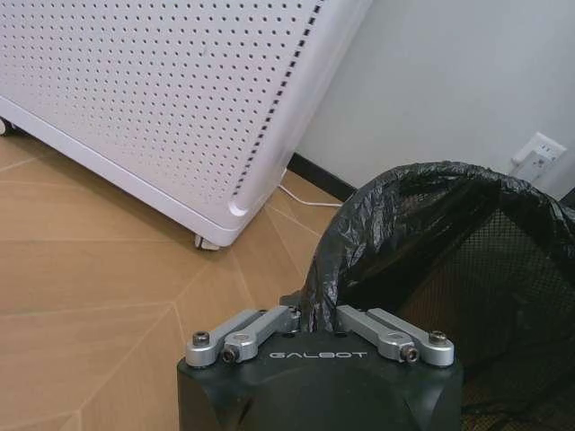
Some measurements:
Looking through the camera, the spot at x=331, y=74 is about 666 mm away.
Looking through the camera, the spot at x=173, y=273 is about 618 mm away.
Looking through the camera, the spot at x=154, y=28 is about 476 mm away.
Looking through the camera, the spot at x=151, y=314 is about 542 mm away.
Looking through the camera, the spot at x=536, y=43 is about 769 mm away.
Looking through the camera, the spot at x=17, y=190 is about 606 mm away.
